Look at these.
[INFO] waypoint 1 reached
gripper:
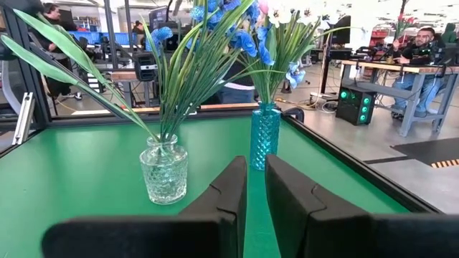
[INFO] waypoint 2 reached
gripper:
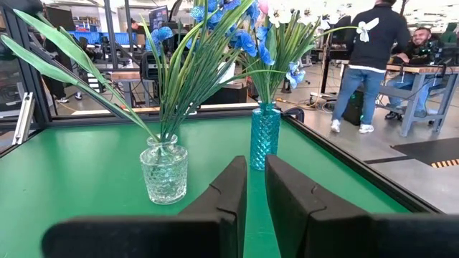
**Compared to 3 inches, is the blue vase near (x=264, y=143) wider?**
nope

